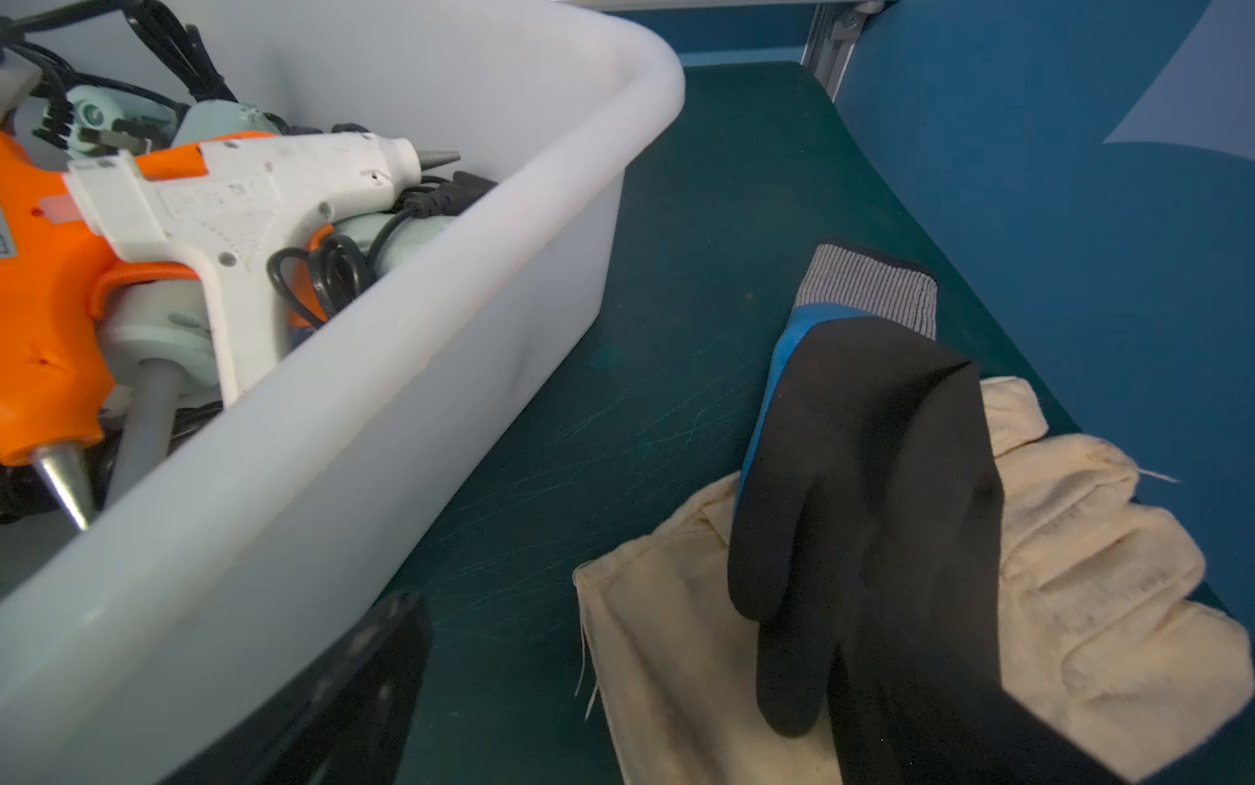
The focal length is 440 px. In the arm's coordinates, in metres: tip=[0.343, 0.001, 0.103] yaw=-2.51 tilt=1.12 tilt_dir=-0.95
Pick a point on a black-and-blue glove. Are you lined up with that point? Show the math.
Black-and-blue glove: pixel (848, 421)
Spot straight below the gripper: (622, 669)
Error right in the image ≈ 0.103 m
Error up in the image ≈ 0.090 m
Image right, in the arm's axes = (cos(yaw), sin(yaw)) = (cos(-2.51), sin(-2.51)) = (-0.807, -0.590)
Image up, in the arm's axes = (-sin(yaw), cos(yaw)) = (0.590, -0.807)
Move = error right × image right + error up × image up = 0.103 × (-0.807, -0.590) + 0.090 × (0.590, -0.807) = (-0.030, -0.133) m
New position = tip + move = (0.343, 0.001) + (-0.030, -0.133) = (0.313, -0.132) m
Length of the move = √((-0.030)² + (-0.133)²) = 0.136 m
Lined up (within 0.02 m)? 0.136 ≥ 0.02, so no
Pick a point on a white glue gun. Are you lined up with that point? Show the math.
White glue gun: pixel (238, 197)
Spot straight below the gripper: (622, 669)
Error right in the image ≈ -0.140 m
Error up in the image ≈ 0.121 m
Image right, in the arm's axes = (cos(yaw), sin(yaw)) = (cos(-2.51), sin(-2.51)) = (-0.807, -0.590)
Image up, in the arm's axes = (-sin(yaw), cos(yaw)) = (0.590, -0.807)
Move = error right × image right + error up × image up = -0.140 × (-0.807, -0.590) + 0.121 × (0.590, -0.807) = (0.184, -0.015) m
New position = tip + move = (0.343, 0.001) + (0.184, -0.015) = (0.527, -0.014) m
Length of the move = √(0.184² + (-0.015)²) = 0.185 m
Lined up (within 0.02 m)? 0.185 ≥ 0.02, so no
